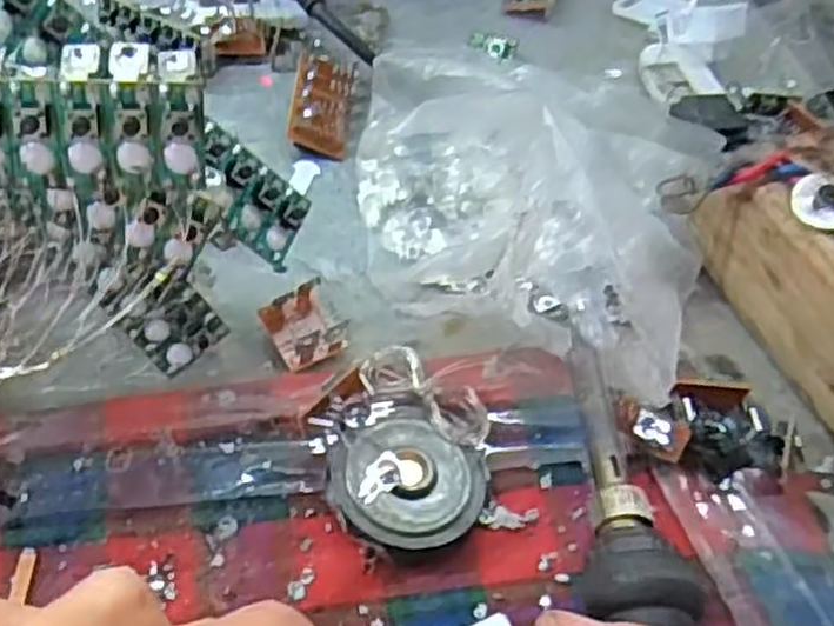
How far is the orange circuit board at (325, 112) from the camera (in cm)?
31.9
